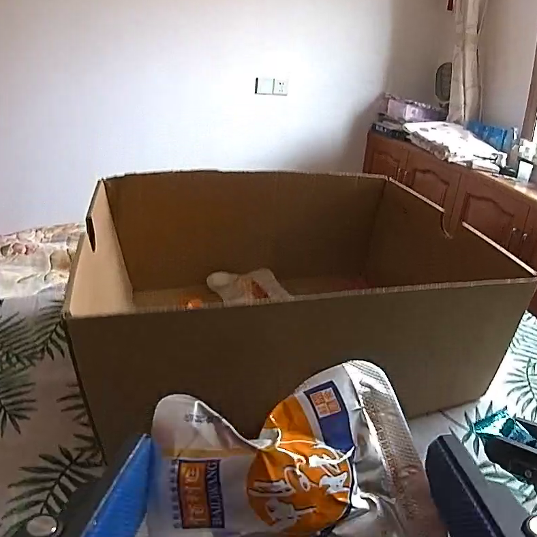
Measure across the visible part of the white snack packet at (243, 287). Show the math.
True size ~ 7.3 cm
Edges: (210, 290), (282, 284)
Apparent size = sqrt((282 - 210)**2 + (290 - 284)**2) = 72 px
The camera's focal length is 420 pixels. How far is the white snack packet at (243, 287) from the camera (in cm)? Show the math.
Distance = focal length * true size / apparent size = 420 * 7.3 / 72 = 42.6 cm
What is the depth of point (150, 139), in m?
1.75
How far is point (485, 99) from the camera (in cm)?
174.9
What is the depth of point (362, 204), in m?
0.45
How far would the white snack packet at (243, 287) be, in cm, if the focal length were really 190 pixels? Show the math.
Distance = focal length * true size / apparent size = 190 * 7.3 / 72 = 19.3 cm
